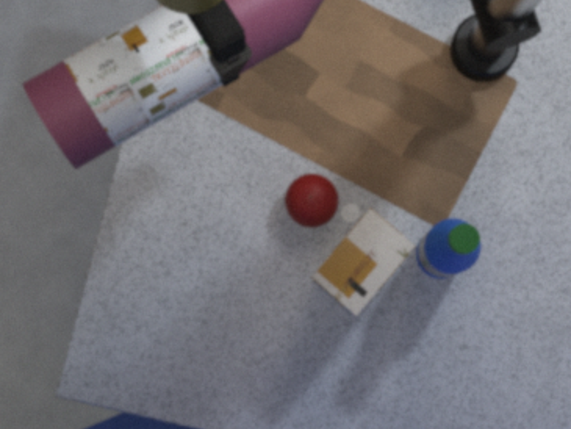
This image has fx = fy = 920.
[request] If I drew a straight line from the bottle at (175, 57) to the box at (362, 262), how long would it be?
[reply] about 12.4 inches
[request] Compare the depth of the bottle at (175, 57) and the box at (362, 262). Which is farther?
[reply] the box
[request] I'd like the distance from the camera to the spot at pixel (559, 292).
[reply] about 44.3 inches
[request] Camera distance of the spot at pixel (138, 3)?
[reply] about 72.2 inches
[request] Range to the spot at pixel (457, 229)?
[reply] about 35.9 inches
